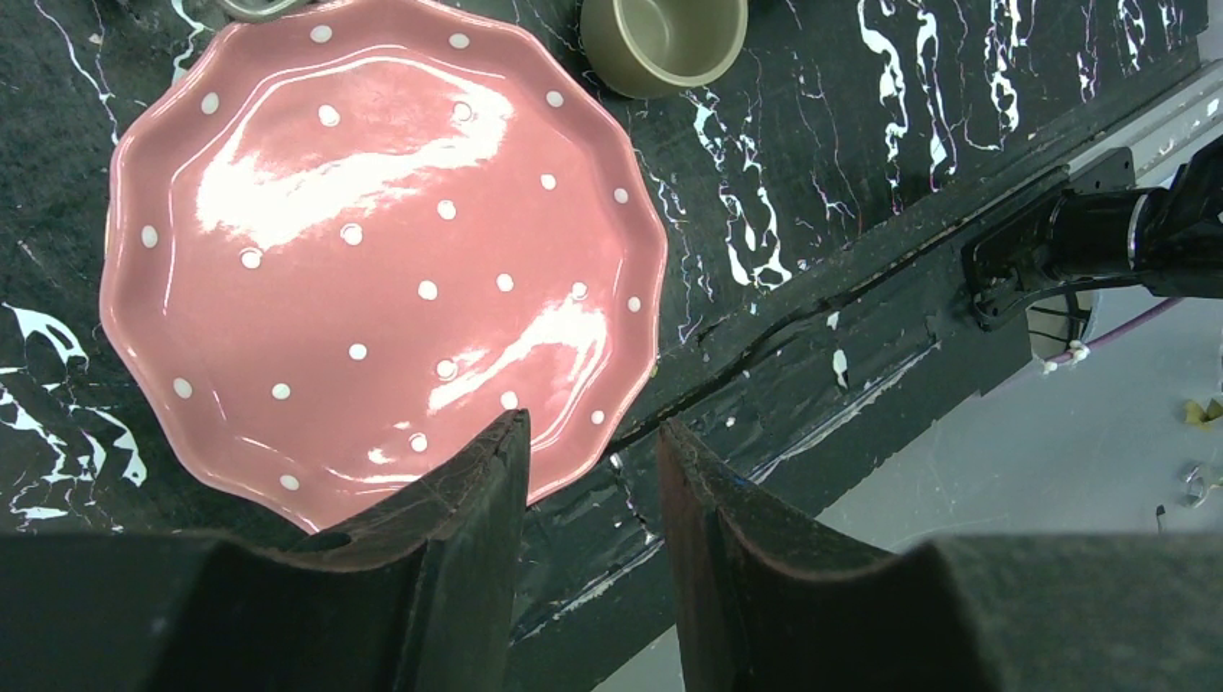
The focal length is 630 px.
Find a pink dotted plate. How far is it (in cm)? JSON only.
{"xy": [388, 241], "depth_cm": 23.0}
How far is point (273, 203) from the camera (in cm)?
21.1
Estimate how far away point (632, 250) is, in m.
0.27
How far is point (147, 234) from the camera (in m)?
0.19
